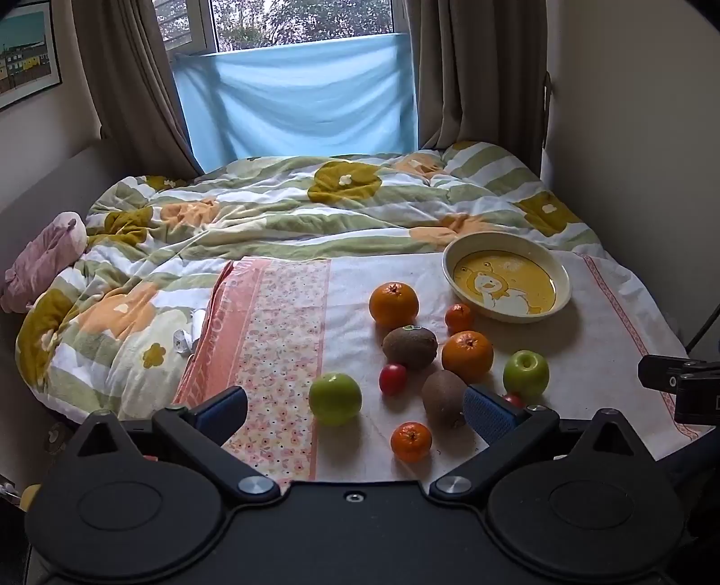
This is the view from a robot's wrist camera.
Report the depth value at point column 158, row 181.
A: 6215 millimeters B: 13601 millimeters C: 1298 millimeters D: 2840 millimeters
=> C: 1298 millimeters
From this vantage point, how far off is point column 580, row 180?
A: 1067 millimeters B: 574 millimeters
=> A: 1067 millimeters
For this image, is point column 616, row 352 less than 200 millimeters away from the camera?
A: No B: Yes
=> A: No
what depth is point column 158, row 213 at
A: 1793 millimeters B: 1043 millimeters
=> B: 1043 millimeters
From where this photo was taken, how far away is point column 70, row 247?
A: 1395 millimeters B: 2467 millimeters C: 789 millimeters
=> C: 789 millimeters
depth of point column 300, row 533
A: 50 millimeters B: 32 millimeters
=> A: 50 millimeters
Roughly how far is point column 70, row 247 from point column 616, row 352 in the actual scene?
A: 2621 millimeters B: 1390 millimeters
=> B: 1390 millimeters
